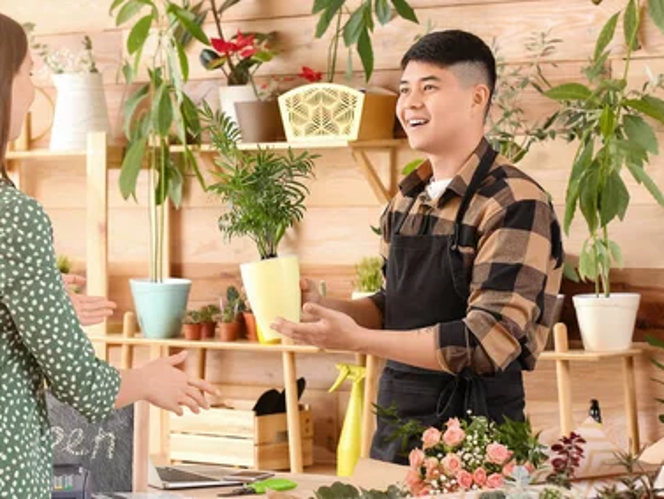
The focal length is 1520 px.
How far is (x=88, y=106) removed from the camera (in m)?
4.48

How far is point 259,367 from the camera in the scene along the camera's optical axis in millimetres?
4499

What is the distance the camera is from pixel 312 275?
4393 mm

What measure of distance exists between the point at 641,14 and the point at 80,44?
5.75 feet

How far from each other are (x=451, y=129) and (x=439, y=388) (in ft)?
1.61

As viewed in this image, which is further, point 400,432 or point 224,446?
point 224,446

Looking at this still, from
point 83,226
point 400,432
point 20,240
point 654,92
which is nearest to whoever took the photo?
point 20,240

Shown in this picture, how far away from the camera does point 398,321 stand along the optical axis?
2950 mm

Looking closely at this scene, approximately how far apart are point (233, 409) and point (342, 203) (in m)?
0.67

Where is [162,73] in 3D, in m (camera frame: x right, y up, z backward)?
(-0.50, 0.52, -4.49)

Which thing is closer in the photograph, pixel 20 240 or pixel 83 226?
pixel 20 240

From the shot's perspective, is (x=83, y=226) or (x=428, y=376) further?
(x=83, y=226)

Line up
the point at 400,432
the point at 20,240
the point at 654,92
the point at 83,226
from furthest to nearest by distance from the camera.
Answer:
the point at 83,226
the point at 654,92
the point at 400,432
the point at 20,240

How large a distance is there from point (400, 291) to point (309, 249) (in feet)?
4.79

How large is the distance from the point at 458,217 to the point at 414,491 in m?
0.79

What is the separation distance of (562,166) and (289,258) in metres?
0.76

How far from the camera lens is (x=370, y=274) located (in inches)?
161

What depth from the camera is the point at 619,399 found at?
4011 mm

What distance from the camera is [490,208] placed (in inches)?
110

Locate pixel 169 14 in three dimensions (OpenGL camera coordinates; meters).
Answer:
(-0.45, 0.66, -4.24)

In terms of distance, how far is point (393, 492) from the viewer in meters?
2.14

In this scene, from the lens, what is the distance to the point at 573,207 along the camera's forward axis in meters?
3.71

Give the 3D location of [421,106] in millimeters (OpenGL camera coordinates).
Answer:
(171, 273, -2913)
